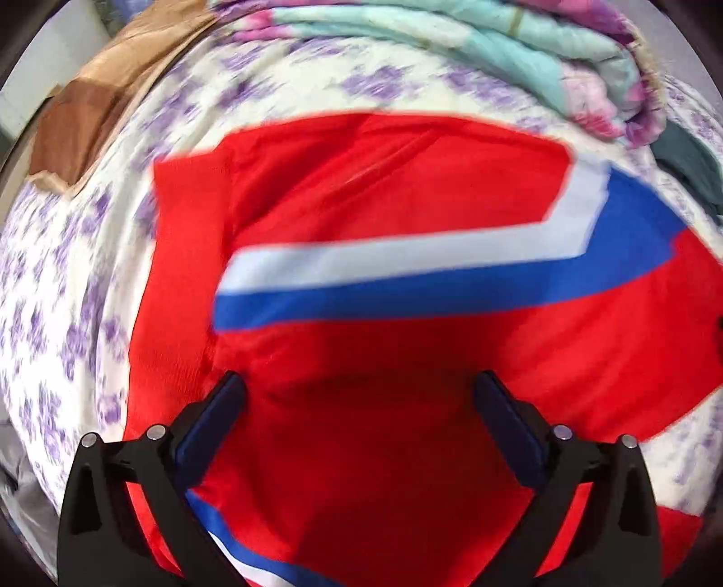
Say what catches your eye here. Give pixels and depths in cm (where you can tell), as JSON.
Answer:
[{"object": "ribbed waistband", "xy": [176, 289], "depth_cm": 13.1}, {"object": "folded pastel floral quilt", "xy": [497, 45]}, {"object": "purple-flowered sheet", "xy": [68, 271]}, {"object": "brown pillow", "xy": [86, 122]}]

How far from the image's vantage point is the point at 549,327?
113 millimetres

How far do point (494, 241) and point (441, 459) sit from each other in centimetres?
10.6

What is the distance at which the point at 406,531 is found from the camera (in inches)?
3.83

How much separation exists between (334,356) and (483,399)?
0.217 ft

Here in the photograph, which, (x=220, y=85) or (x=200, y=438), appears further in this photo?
(x=220, y=85)

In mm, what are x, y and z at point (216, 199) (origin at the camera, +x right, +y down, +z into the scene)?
(-79, -54, 134)

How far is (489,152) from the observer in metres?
0.132

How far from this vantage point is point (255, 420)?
0.115 meters

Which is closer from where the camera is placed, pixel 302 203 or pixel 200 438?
pixel 200 438

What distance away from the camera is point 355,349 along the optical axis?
11.9cm

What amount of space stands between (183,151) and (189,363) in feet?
0.518

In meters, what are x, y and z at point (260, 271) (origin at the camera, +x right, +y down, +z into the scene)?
(-0.045, -0.012, 0.123)

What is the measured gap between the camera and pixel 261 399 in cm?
11.8

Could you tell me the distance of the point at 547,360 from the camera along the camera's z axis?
0.109m

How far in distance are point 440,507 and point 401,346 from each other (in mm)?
83

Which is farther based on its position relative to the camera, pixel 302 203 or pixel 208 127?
pixel 208 127

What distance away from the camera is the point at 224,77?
7.16 inches
